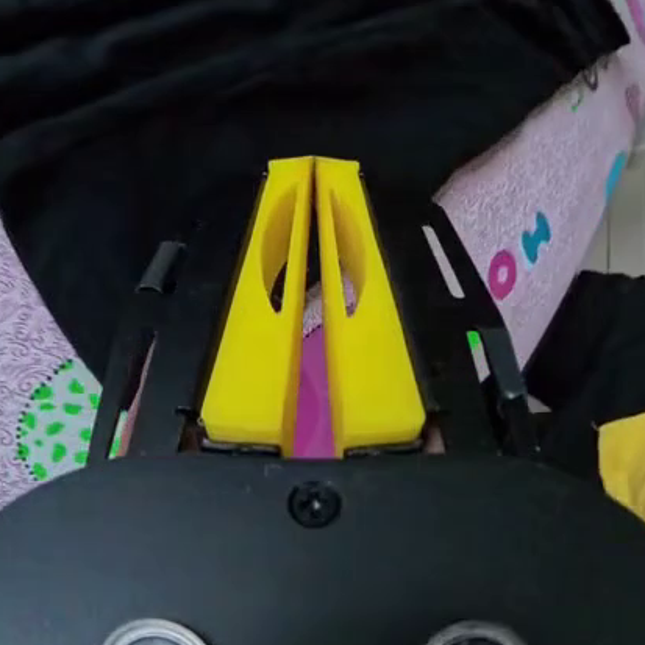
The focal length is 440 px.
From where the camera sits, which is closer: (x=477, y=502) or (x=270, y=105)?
(x=477, y=502)

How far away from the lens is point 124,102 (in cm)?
17.6

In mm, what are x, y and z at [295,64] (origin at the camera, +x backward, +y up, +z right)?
(-225, 148, -17)

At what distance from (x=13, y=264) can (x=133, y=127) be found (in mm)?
88

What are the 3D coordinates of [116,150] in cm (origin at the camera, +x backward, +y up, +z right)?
(-18.2, 7.4, -9.8)

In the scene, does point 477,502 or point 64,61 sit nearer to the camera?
point 477,502

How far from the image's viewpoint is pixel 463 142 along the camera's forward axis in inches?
11.75

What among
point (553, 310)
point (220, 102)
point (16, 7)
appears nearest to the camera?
point (16, 7)

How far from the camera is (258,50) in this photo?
0.700ft

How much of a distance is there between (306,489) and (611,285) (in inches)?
20.72

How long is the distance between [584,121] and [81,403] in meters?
0.572

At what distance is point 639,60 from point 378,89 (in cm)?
73.3

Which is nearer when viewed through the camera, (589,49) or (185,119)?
(185,119)

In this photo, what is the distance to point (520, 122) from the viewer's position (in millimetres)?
340

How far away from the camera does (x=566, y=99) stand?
409 millimetres

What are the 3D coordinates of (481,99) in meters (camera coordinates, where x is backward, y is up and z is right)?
(-0.308, 0.174, 0.132)

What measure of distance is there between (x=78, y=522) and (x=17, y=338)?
169mm

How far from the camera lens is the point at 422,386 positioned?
76 millimetres

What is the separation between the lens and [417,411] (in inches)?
2.89

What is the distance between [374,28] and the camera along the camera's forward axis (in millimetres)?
245

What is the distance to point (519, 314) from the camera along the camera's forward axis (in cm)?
37.8

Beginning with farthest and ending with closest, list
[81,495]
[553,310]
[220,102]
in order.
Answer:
1. [553,310]
2. [220,102]
3. [81,495]

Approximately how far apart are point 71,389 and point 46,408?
1.6 centimetres
